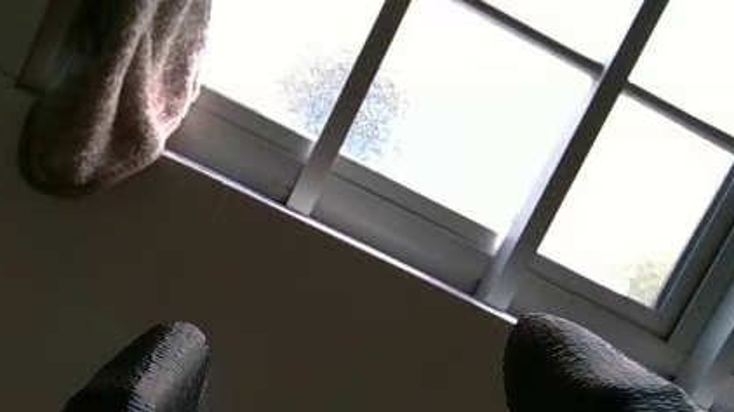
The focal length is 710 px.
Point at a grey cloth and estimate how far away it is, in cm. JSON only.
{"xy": [100, 127], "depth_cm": 41.2}
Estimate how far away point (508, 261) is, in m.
0.528
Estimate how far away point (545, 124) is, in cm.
54.8
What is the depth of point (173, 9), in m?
0.454
